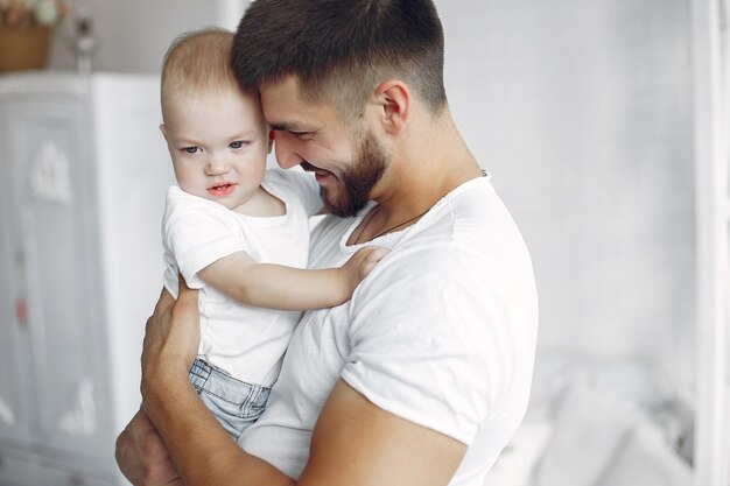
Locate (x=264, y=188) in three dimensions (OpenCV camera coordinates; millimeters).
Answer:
(-161, -87, 1483)

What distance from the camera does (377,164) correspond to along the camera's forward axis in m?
1.29

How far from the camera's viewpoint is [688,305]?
307 cm

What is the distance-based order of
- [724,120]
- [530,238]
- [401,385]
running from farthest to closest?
[530,238]
[724,120]
[401,385]

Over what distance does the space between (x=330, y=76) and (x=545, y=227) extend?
7.01 ft

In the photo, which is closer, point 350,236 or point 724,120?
point 350,236

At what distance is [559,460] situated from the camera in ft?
9.00

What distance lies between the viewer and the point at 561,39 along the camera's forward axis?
3119 mm

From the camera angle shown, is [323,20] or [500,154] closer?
[323,20]

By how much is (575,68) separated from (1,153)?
2126mm

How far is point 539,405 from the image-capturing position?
2996 mm

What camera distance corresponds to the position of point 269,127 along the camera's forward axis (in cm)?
141

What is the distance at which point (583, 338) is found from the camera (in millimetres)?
3256

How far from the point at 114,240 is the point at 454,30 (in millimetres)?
1400

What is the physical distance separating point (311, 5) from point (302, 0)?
0.02 metres

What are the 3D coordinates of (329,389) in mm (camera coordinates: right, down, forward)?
(-45, 188, 1189)

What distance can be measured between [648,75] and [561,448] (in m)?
1.23

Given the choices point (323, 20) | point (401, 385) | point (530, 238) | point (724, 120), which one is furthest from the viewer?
point (530, 238)

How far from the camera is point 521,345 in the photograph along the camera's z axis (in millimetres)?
1107

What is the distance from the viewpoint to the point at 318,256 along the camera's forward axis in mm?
1438

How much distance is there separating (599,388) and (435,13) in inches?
76.5

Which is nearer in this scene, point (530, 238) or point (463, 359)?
point (463, 359)

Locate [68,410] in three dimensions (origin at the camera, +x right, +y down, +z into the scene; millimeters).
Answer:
(-1114, 631, 3500)
